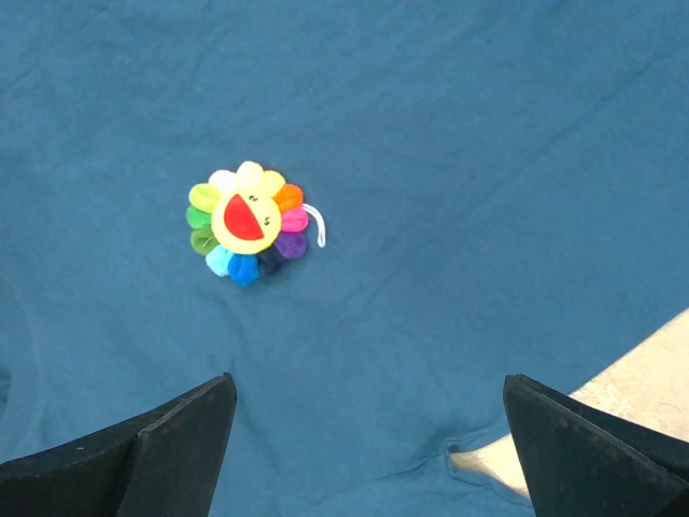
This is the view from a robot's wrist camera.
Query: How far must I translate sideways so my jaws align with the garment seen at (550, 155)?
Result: 0.107 metres to the right
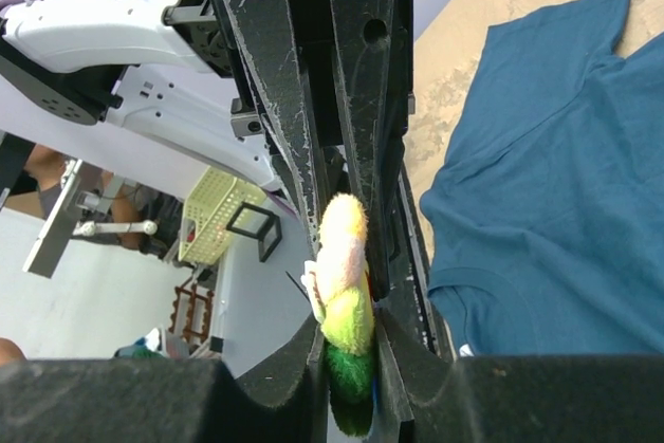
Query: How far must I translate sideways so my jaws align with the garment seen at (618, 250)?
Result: 0.187 metres to the right
